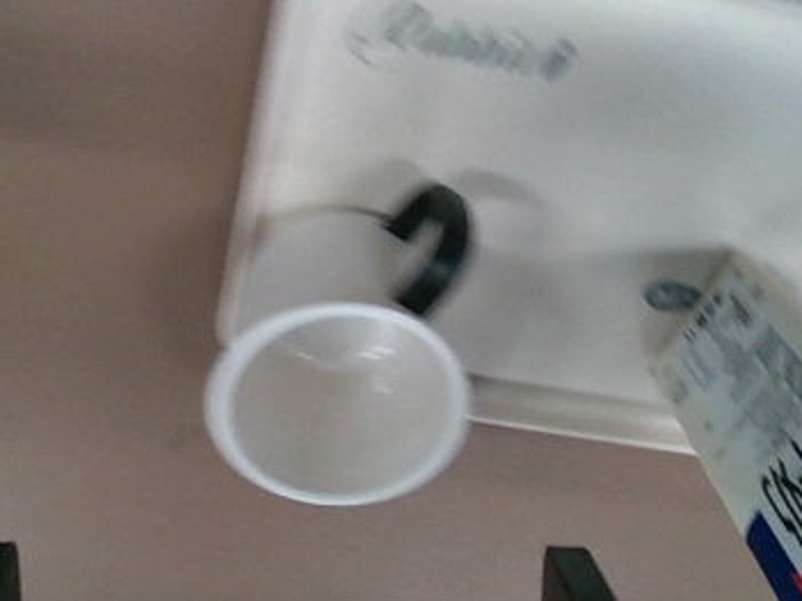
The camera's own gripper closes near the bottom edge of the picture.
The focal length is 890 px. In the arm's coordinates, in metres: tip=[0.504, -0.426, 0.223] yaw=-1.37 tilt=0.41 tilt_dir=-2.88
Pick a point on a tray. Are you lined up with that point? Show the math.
Tray: pixel (636, 117)
Spot straight below the gripper: (294, 145)
Offset right in the image ≈ 0.140 m
Offset up in the image ≈ 0.010 m
Image right, in the arm's axes = (cos(yaw), sin(yaw)) = (cos(-1.37), sin(-1.37)) = (0.199, -0.980)
Image up, in the arm's axes = (-sin(yaw), cos(yaw)) = (0.980, 0.199)
Move = offset right * image right + offset up * image up = 0.140 * (0.199, -0.980) + 0.010 * (0.980, 0.199) = (0.038, -0.135) m
Goal = tip + move = (0.504, -0.426) + (0.038, -0.135) = (0.542, -0.561) m
Length of the move = sqrt(0.038^2 + (-0.135)^2) = 0.140 m
Lined up (within 0.02 m)? 0.140 >= 0.02, so no
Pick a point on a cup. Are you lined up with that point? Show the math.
Cup: pixel (337, 403)
Spot straight below the gripper: (294, 145)
Offset right in the image ≈ 0.015 m
Offset up in the image ≈ -0.103 m
Image right, in the arm's axes = (cos(yaw), sin(yaw)) = (cos(-1.37), sin(-1.37)) = (0.199, -0.980)
Image up, in the arm's axes = (-sin(yaw), cos(yaw)) = (0.980, 0.199)
Move = offset right * image right + offset up * image up = 0.015 * (0.199, -0.980) + (-0.103) * (0.980, 0.199) = (-0.098, -0.035) m
Goal = tip + move = (0.504, -0.426) + (-0.098, -0.035) = (0.406, -0.461) m
Length of the move = sqrt((-0.098)^2 + (-0.035)^2) = 0.104 m
Lined up (within 0.02 m)? 0.104 >= 0.02, so no
